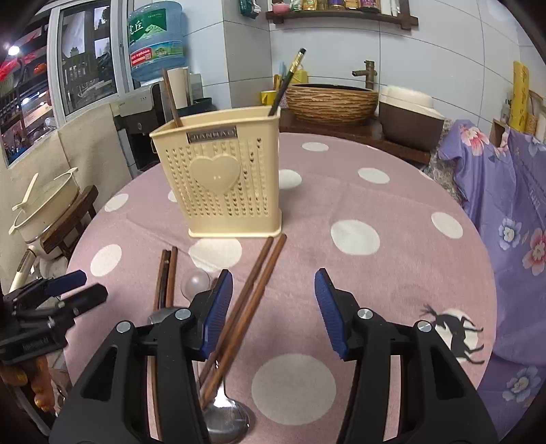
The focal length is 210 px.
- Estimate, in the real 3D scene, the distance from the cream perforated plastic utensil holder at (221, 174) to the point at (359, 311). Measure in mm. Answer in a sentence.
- The Euclidean distance from the cream perforated plastic utensil holder at (221, 174) to the point at (359, 311) measures 188 mm.
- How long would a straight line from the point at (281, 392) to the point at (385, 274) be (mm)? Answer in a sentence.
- Between the point at (281, 392) and the point at (385, 274), the distance is 169 mm.
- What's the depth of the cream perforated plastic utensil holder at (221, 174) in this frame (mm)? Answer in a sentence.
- In this image, the depth of the cream perforated plastic utensil holder at (221, 174) is roughly 216 mm.
